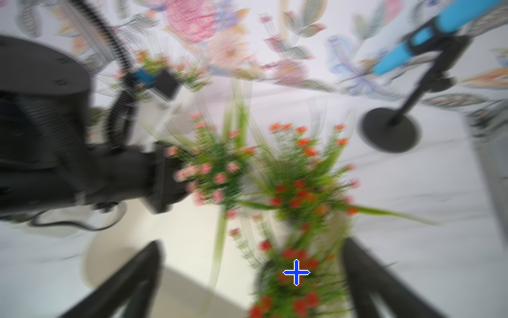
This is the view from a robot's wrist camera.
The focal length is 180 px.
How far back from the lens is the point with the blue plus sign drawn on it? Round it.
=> roughly 0.16 meters
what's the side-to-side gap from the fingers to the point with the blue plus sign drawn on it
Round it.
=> right by 0.04 meters
